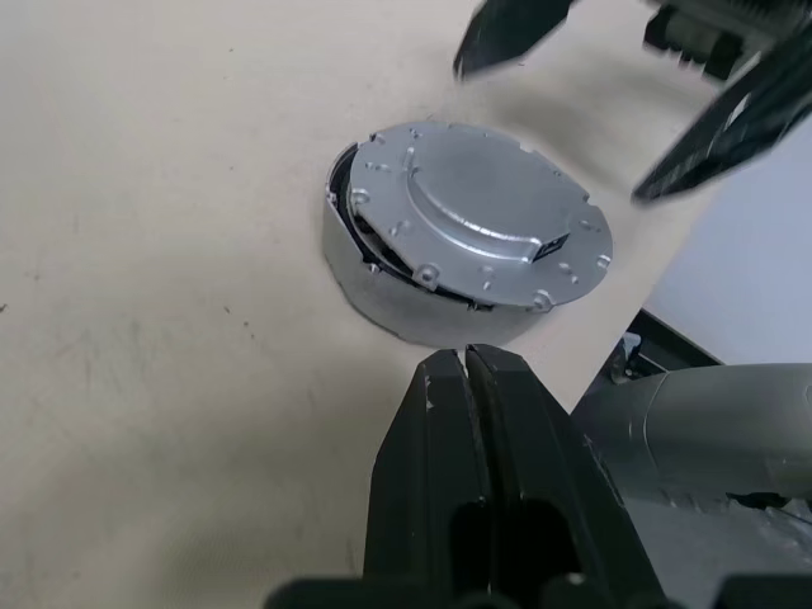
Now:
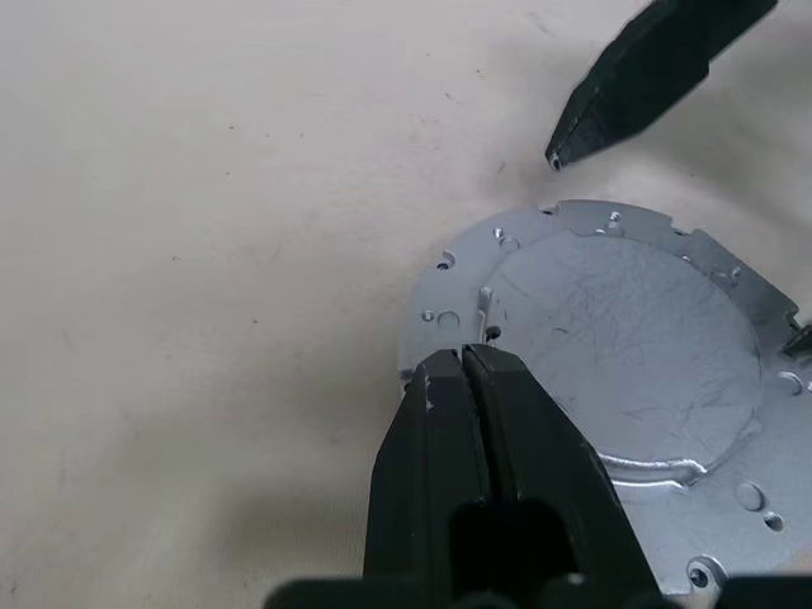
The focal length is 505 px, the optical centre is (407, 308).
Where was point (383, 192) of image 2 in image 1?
[343, 105]
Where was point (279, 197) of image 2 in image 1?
[265, 90]
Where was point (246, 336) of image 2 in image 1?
[228, 164]
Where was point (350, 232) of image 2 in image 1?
[314, 123]
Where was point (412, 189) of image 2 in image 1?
[365, 108]
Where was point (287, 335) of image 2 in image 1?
[258, 170]
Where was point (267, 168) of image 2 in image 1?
[258, 71]
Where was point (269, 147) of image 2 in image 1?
[262, 59]
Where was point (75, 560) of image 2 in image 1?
[86, 259]
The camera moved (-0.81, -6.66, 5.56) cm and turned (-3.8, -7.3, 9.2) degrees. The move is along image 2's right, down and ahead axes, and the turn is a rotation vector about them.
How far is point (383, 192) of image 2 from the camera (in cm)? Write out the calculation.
Same point in image 1: (343, 105)
Lens distortion: small
Corrected for the turn = (343, 105) rotated by (3.8, 7.3, -9.2) degrees = (372, 76)
Disparity in y = 76 − 192 = -116 px
Pixels from centre = 76 − 308 = -232 px
Depth = (focal length × move down − pixels from centre × move ahead) ÷ disparity = (505 × (-6.66) − (-232) × 5.56) ÷ (-116) = (-3363.3 − (-1289.92)) ÷ (-116) = -2073.38 ÷ (-116) = 17.9 cm
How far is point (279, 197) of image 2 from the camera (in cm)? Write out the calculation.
Same point in image 1: (265, 90)
Lens distortion: small
Corrected for the turn = (265, 90) rotated by (3.8, 7.3, -9.2) degrees = (294, 78)
Disparity in y = 78 − 197 = -119 px
Pixels from centre = 78 − 308 = -230 px
Depth = (focal length × move down − pixels from centre × move ahead) ÷ disparity = (505 × (-6.66) − (-230) × 5.56) ÷ (-119) = (-3363.3 − (-1278.8)) ÷ (-119) = -2084.5 ÷ (-119) = 17.5 cm
